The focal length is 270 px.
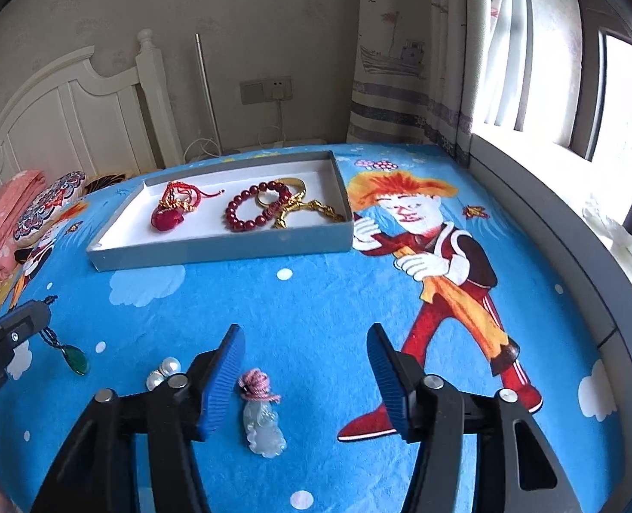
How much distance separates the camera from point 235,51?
0.653 meters

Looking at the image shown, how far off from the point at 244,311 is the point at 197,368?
0.373ft

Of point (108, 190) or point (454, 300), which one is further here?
point (108, 190)

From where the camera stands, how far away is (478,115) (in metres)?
0.310

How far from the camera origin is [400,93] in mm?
507

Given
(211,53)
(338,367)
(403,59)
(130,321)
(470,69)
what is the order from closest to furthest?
(338,367) → (130,321) → (470,69) → (403,59) → (211,53)

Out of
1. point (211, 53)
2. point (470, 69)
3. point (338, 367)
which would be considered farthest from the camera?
point (211, 53)

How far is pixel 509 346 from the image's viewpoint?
0.153 metres

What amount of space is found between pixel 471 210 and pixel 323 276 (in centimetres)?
20.8

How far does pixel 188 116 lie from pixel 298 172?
28.66 inches

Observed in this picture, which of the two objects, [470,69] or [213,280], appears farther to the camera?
[470,69]

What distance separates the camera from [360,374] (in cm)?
15.3

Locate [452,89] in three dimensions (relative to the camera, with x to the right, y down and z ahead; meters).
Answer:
(0.225, -0.274, 0.328)

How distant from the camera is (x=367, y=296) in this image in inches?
7.79

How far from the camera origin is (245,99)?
2.550 ft

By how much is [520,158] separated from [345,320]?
31.5 centimetres

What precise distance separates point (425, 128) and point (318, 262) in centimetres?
47.2

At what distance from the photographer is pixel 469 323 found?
0.173 metres

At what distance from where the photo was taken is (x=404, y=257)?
0.226m

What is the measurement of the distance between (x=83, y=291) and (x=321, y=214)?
0.290m

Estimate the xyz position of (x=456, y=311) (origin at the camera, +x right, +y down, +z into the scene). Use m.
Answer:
(0.109, 0.041, 0.182)

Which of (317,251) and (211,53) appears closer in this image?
(317,251)

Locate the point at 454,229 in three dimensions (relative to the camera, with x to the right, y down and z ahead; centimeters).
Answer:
(14.7, -2.9, 25.4)
